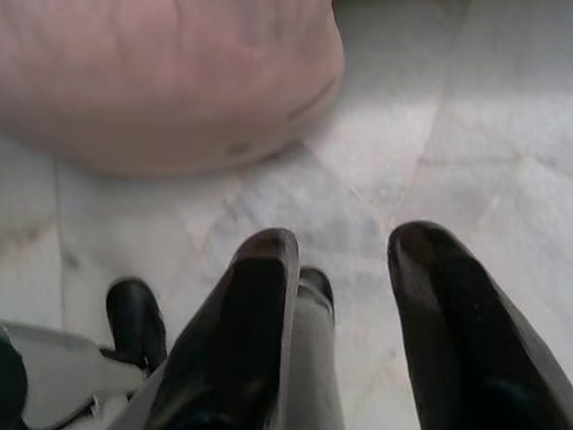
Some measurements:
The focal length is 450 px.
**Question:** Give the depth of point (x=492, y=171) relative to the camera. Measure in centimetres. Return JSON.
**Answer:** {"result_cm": 62.5}

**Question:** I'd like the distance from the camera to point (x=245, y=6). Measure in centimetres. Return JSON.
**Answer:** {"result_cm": 34.9}

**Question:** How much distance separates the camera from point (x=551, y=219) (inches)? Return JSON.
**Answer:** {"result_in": 24.3}

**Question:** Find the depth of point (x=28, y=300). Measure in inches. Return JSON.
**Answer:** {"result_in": 26.6}

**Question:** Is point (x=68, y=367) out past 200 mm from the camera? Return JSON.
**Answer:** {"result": true}

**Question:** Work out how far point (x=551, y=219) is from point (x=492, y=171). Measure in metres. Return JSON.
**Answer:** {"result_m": 0.108}

